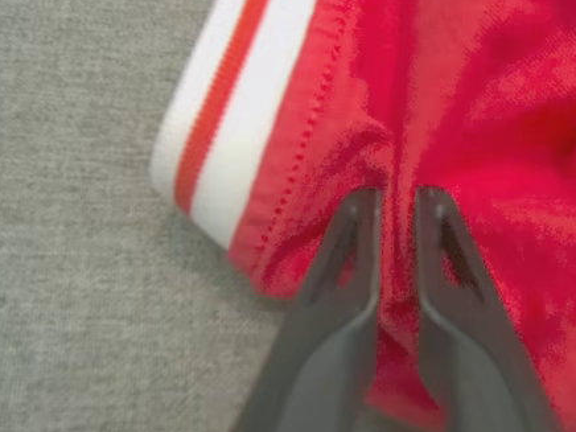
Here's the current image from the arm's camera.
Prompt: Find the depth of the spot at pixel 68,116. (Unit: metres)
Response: 0.133 m

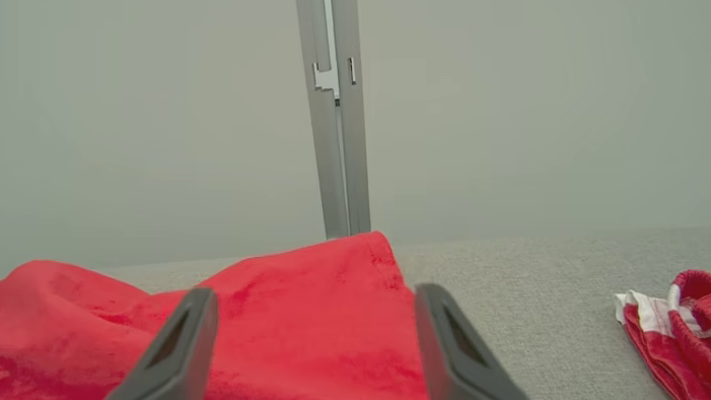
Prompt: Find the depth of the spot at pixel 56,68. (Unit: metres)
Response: 0.696 m

